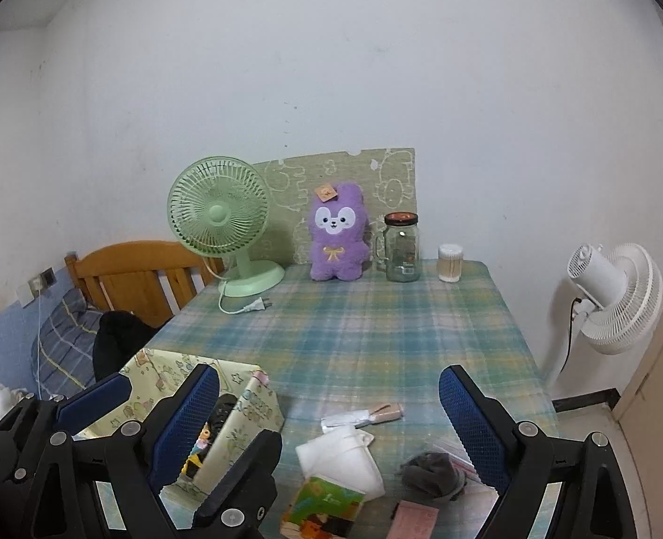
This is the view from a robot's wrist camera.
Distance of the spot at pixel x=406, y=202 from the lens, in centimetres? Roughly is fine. approximately 67cm
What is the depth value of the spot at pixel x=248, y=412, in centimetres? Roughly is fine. approximately 24cm
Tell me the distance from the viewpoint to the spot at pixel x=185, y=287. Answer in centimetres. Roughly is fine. approximately 88cm
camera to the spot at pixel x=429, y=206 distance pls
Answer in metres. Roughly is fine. approximately 0.66m
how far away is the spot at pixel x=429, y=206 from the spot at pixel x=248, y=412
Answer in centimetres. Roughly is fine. approximately 60cm
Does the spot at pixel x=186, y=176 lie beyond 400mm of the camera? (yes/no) yes
